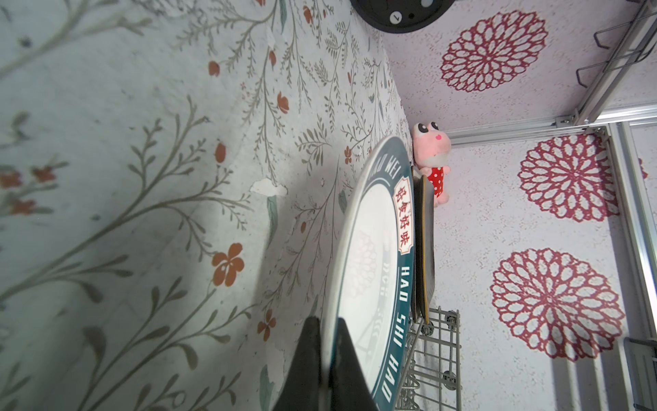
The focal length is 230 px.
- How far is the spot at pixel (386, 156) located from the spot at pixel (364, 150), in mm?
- Straight line: 158 millimetres.
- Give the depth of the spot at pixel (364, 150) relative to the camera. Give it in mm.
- It's about 287 millimetres away.
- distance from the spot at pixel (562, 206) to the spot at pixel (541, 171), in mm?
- Estimated: 90 millimetres.
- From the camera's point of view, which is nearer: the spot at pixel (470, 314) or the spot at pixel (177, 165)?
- The spot at pixel (177, 165) is closest.
